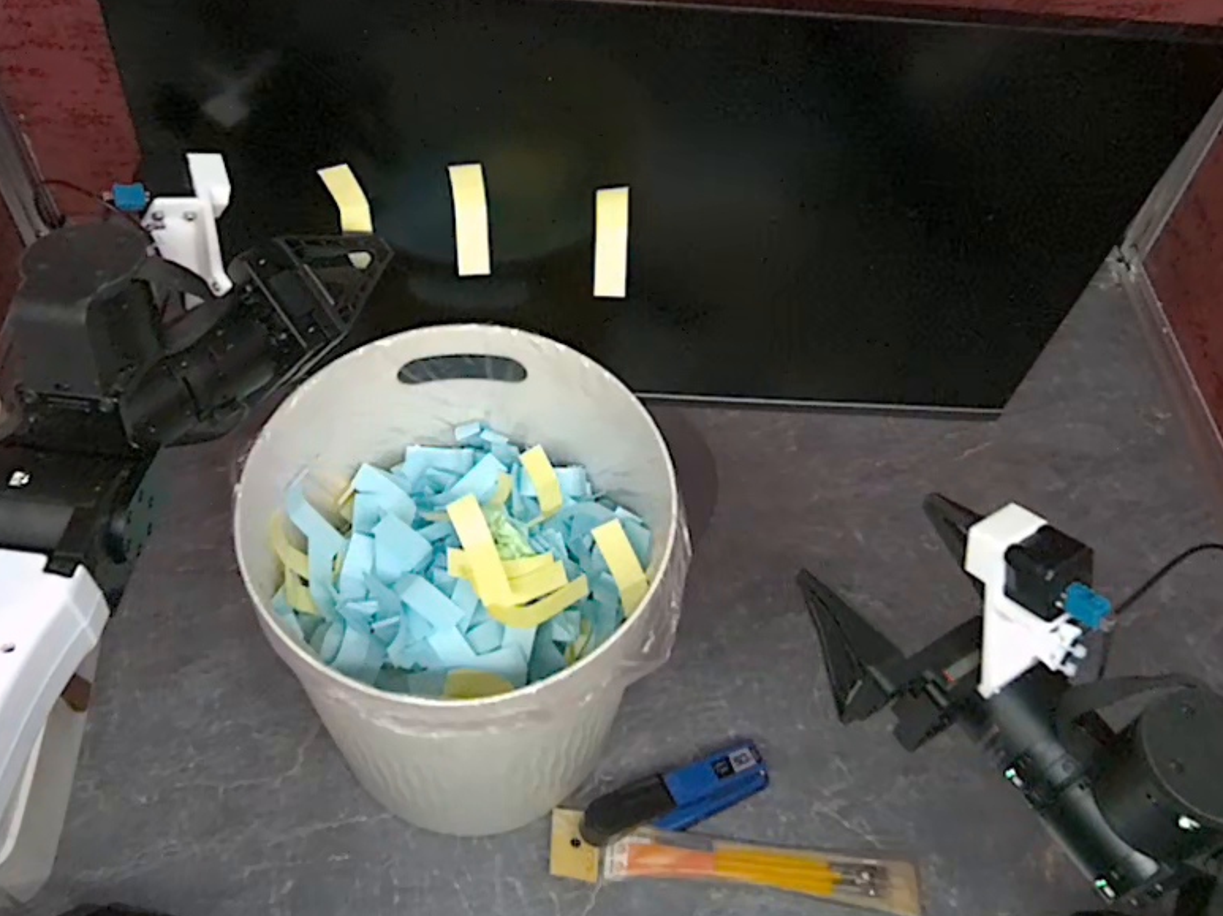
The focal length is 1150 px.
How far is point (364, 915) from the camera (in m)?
0.809
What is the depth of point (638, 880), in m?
0.807
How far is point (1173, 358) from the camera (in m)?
1.198
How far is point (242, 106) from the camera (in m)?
0.706
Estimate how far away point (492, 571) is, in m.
0.712
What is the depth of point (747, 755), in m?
0.841
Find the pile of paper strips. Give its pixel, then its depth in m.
(470, 562), 0.715 m
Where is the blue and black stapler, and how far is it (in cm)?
(689, 794), 86.6 cm
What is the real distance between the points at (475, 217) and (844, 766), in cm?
51.3
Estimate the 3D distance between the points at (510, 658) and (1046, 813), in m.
0.309
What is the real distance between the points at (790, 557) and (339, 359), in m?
0.469
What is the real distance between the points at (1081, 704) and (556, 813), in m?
0.406
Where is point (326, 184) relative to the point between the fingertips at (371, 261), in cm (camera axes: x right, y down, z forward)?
-2.6, -4.7, -0.8
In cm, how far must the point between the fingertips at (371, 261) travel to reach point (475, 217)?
7.0
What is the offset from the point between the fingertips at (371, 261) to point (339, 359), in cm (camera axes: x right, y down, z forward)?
-2.5, 6.2, 3.0
